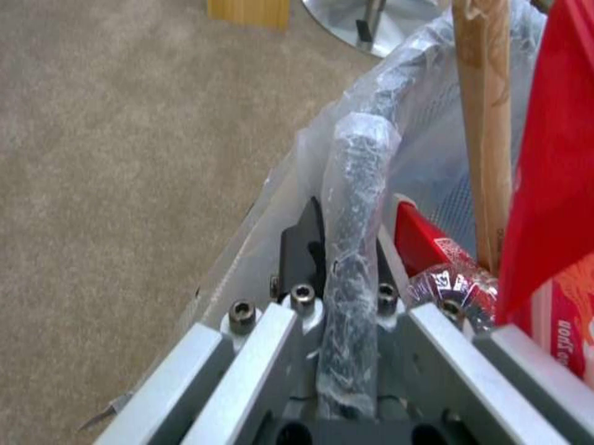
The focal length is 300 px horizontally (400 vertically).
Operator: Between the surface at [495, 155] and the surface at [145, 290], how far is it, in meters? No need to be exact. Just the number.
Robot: 0.48
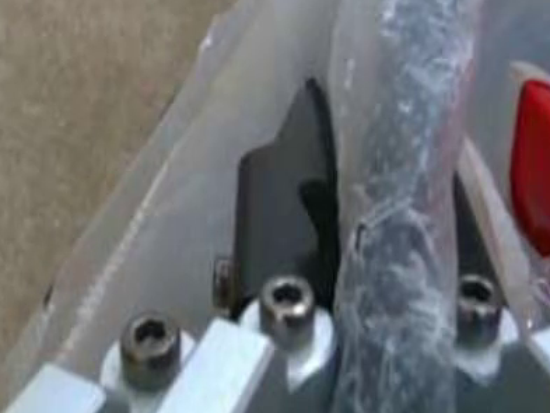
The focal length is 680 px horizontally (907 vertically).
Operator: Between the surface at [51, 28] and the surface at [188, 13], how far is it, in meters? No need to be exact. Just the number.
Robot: 0.12
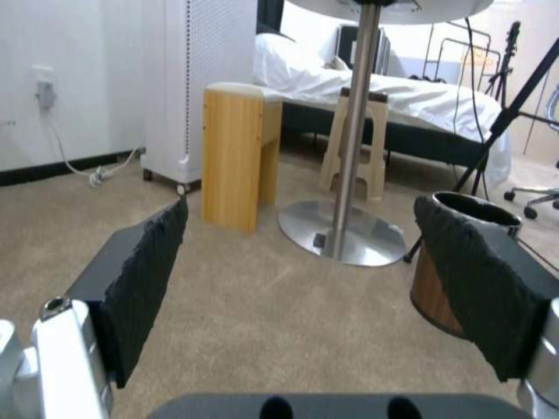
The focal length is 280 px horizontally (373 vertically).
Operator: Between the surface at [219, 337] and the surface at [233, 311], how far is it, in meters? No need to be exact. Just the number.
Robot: 0.09
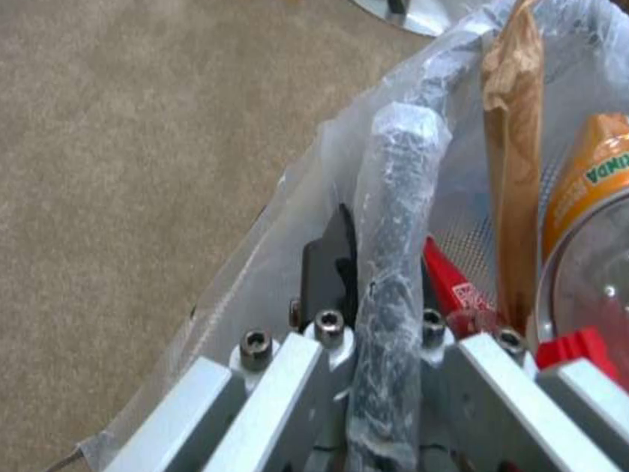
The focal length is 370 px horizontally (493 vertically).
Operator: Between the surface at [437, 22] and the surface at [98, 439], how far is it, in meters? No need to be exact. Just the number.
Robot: 0.94
